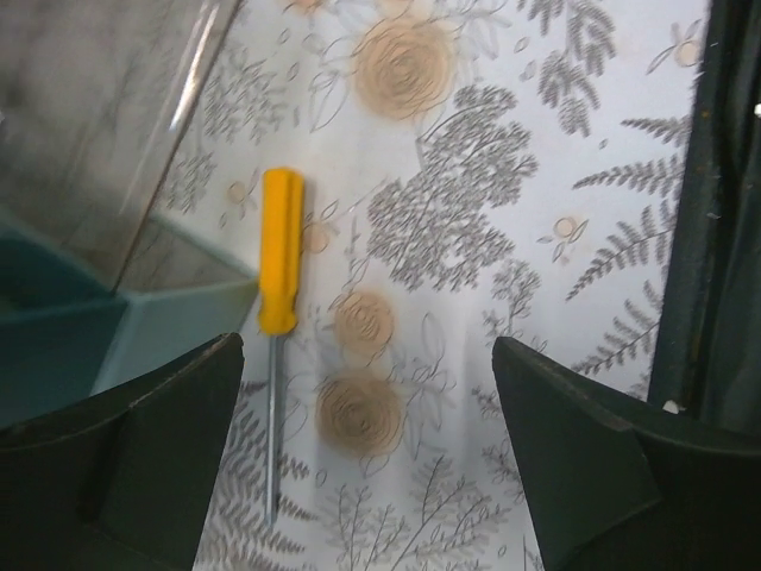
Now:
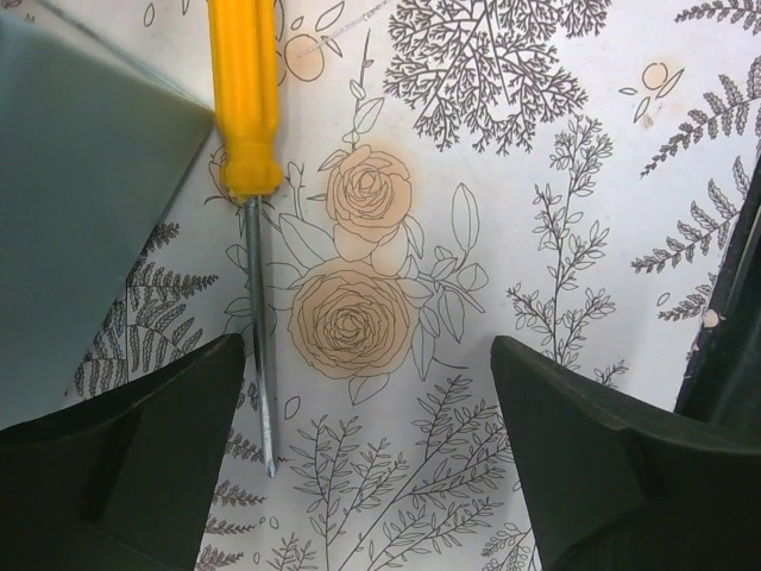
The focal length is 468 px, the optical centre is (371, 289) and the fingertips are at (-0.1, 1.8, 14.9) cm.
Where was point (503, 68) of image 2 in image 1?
[448, 232]
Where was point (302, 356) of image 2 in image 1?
[325, 440]
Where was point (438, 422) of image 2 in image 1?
[429, 494]
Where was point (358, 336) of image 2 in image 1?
[363, 425]
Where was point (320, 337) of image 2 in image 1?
[337, 426]
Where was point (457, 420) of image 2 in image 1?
[444, 492]
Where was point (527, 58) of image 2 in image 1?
[465, 224]
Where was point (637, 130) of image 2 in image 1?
[557, 267]
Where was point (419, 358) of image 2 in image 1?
[409, 442]
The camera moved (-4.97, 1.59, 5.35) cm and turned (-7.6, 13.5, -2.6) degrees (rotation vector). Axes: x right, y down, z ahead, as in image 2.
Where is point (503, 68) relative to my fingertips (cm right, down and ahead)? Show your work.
Same point in image 1: (448, 232)
Lens distortion: small
Without the rotation = (448, 232) rotated by (7.6, -13.5, 2.6) degrees = (341, 169)
Disparity in x = 341 - 503 = -162 px
Pixels from centre = 341 - 371 = -30 px
Depth = (focal length * move right - pixels from centre * move ahead) / disparity = (468 * (-4.97) - (-30) * 5.35) / (-162) = (-2325.96 - (-160.5)) / (-162) = -2165.46 / (-162) = 13.4 cm
Right of the camera = (x - centre x) * depth / focal length = (503 - 371) * 13.4 / 468 = 3.8 cm
Down from the camera = (y - centre y) * depth / focal length = (68 - 289) * 13.4 / 468 = -6.3 cm
From the fingertips = (right, down, depth) - fingertips = (3.8, -6.3, 13.4) - (-0.1, 1.8, 14.9) = (3.9, -8.1, -1.5) cm
Would closing now pinch that exact spot? no
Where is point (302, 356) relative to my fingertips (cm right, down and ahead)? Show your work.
Same point in image 1: (325, 440)
Lens distortion: small
Without the rotation = (325, 440) rotated by (7.6, -13.5, 2.6) degrees = (207, 375)
Disparity in x = 207 - 302 = -95 px
Pixels from centre = 207 - 371 = -164 px
Depth = (focal length * move right - pixels from centre * move ahead) / disparity = (468 * (-4.97) - (-164) * 5.35) / (-95) = (-2325.96 - (-877.4)) / (-95) = -1448.56 / (-95) = 15.2 cm
Right of the camera = (x - centre x) * depth / focal length = (302 - 371) * 15.2 / 468 = -2.2 cm
Down from the camera = (y - centre y) * depth / focal length = (356 - 289) * 15.2 / 468 = 2.2 cm
From the fingertips = (right, down, depth) - fingertips = (-2.2, 2.2, 15.2) - (-0.1, 1.8, 14.9) = (-2.1, 0.4, 0.3) cm
Would closing now pinch that exact spot? maybe
